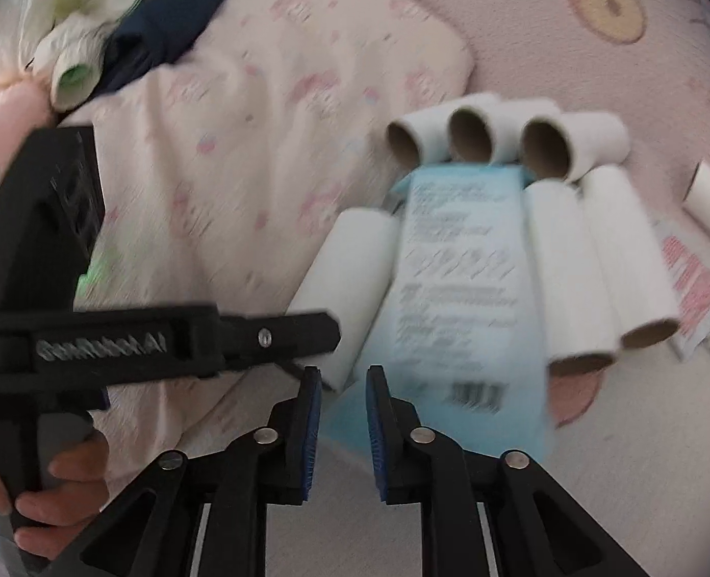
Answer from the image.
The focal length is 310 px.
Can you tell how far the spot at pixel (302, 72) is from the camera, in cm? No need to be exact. 19cm
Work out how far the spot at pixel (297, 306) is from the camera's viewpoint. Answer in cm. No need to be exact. 16cm
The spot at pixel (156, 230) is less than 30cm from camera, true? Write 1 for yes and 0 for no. 1
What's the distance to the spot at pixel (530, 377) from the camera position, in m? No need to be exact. 0.11m
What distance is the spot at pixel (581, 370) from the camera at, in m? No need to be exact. 0.12m
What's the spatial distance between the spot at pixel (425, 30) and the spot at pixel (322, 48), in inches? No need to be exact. 4in
